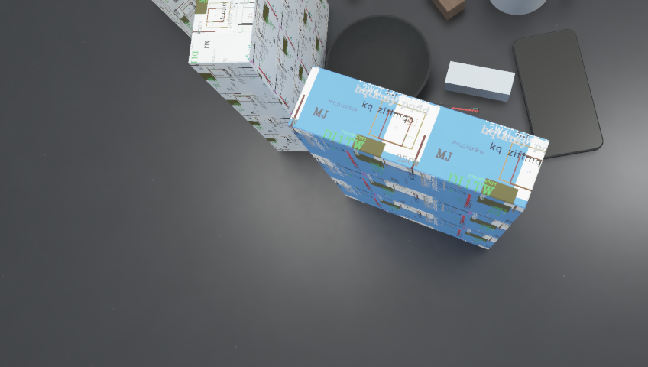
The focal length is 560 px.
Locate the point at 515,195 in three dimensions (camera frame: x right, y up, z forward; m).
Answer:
(0.134, -0.008, 0.392)

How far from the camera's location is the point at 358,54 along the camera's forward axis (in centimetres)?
75.3

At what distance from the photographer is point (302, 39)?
0.64m

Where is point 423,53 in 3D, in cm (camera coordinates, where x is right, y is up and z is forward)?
(12.8, 16.7, 71.5)

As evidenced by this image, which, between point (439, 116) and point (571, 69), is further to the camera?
point (571, 69)

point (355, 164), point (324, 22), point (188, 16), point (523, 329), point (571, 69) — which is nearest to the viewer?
point (355, 164)

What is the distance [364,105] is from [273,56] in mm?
149

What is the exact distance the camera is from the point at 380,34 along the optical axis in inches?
29.34

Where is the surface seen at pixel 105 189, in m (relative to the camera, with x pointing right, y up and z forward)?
(-0.309, -0.009, 0.792)

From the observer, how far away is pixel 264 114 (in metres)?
0.60

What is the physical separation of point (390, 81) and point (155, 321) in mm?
443

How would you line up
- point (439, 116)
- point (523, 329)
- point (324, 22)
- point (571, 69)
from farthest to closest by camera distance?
point (324, 22)
point (571, 69)
point (523, 329)
point (439, 116)

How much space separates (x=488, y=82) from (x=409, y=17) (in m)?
0.15

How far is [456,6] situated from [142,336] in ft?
1.95

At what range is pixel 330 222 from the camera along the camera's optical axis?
2.355 feet

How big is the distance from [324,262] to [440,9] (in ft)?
1.21

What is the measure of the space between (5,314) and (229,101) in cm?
48.7

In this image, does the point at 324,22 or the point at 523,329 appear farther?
the point at 324,22

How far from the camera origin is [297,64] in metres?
0.62

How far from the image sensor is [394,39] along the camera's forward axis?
742 millimetres

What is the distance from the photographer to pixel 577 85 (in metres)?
0.69

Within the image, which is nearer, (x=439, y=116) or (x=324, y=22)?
(x=439, y=116)

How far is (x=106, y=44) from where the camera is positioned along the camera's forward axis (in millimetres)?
843
